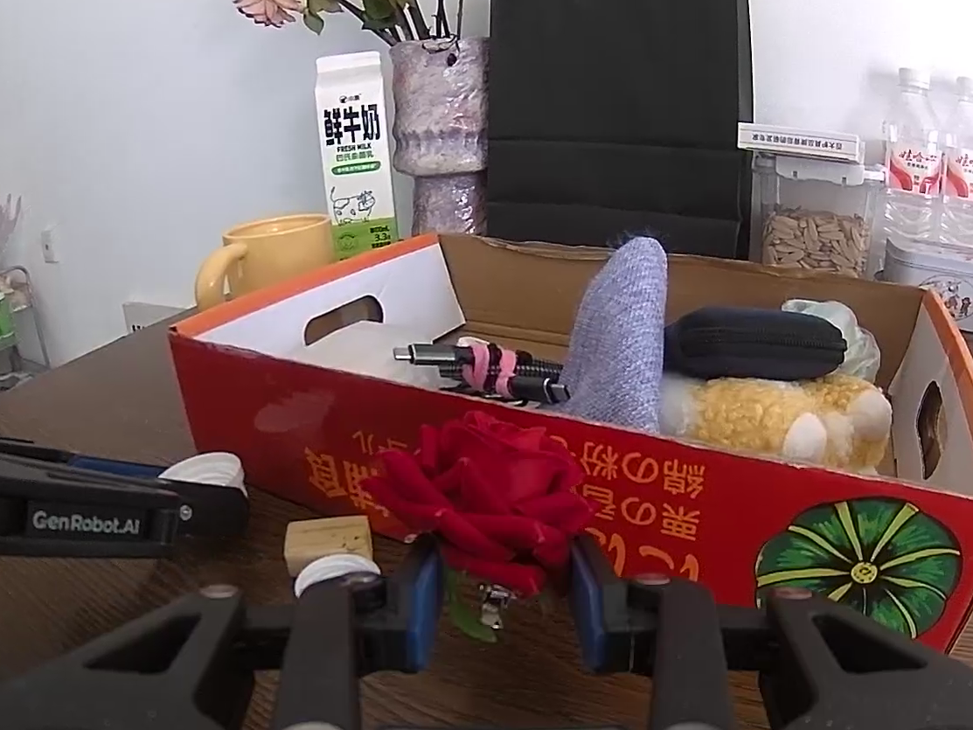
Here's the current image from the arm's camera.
Q1. Suppose the red fabric rose at (487, 484) and the yellow plush swapped positions. From the camera's view, which side of the red fabric rose at (487, 484) would the yellow plush sit on, left or right?
A1. Left

Q2. Is it false or true that the black zip pouch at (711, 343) lies on the side of the red fabric rose at (487, 484) opposite the left?
A2. True

